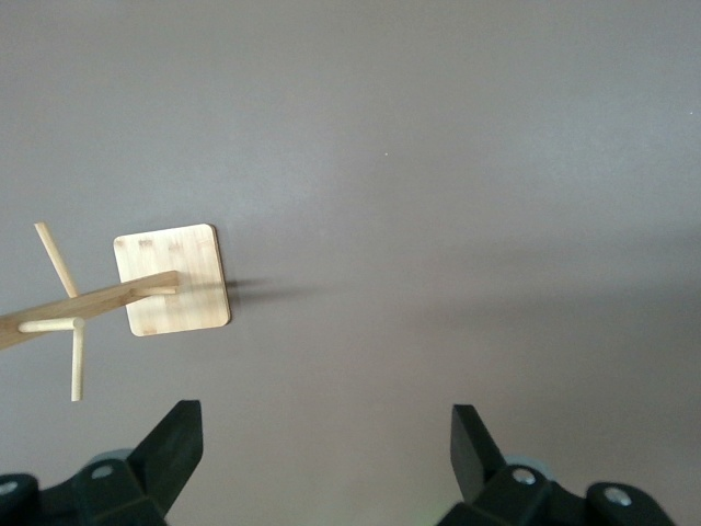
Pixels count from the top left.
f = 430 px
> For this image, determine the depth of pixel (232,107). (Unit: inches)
24.6 inches.
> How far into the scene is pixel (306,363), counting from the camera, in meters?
0.668 meters.
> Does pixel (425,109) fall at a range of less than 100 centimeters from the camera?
Yes.
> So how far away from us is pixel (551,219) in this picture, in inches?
24.6 inches.
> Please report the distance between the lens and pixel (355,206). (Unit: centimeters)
63.5 centimeters.
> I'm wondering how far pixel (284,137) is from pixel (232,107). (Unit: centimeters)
8.8 centimeters.
